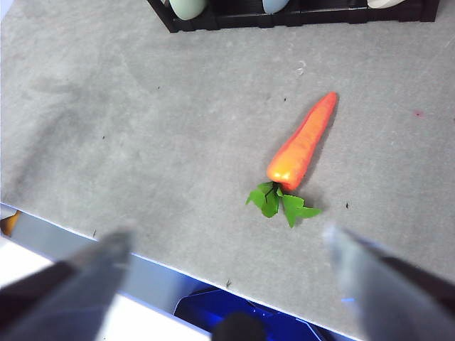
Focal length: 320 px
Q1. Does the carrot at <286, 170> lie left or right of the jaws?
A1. Going by the photo, right.

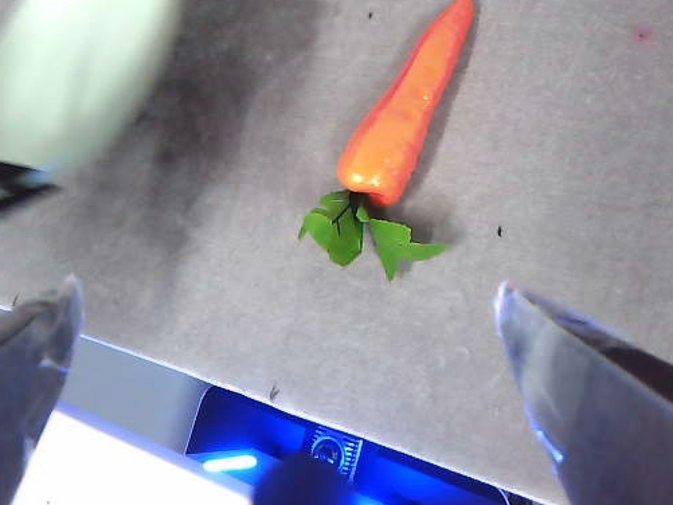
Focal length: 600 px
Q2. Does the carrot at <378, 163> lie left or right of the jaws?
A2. Going by the photo, right.

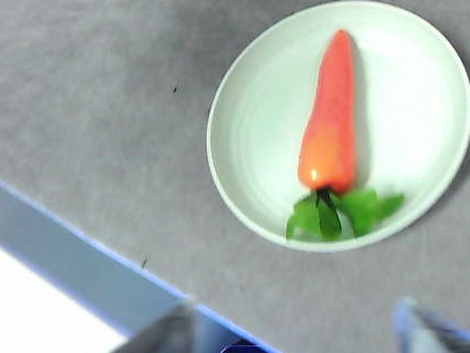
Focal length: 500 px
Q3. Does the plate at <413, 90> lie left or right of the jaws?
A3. Going by the photo, right.

